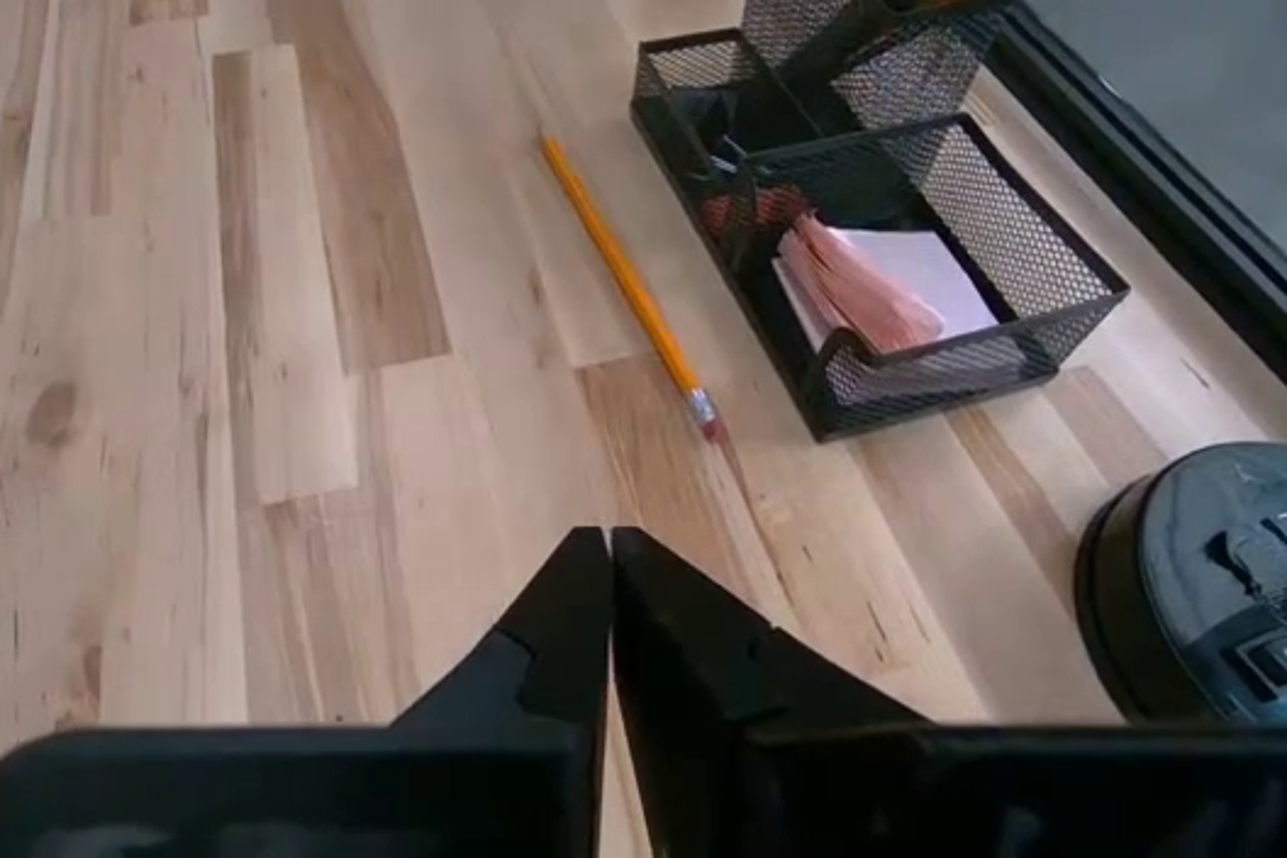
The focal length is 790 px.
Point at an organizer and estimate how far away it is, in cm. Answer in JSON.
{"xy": [920, 176], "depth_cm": 34.3}
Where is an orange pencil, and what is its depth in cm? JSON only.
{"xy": [627, 276], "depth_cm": 33.1}
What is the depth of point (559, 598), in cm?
8.0
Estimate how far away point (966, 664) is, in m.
0.249
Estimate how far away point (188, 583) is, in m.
0.259
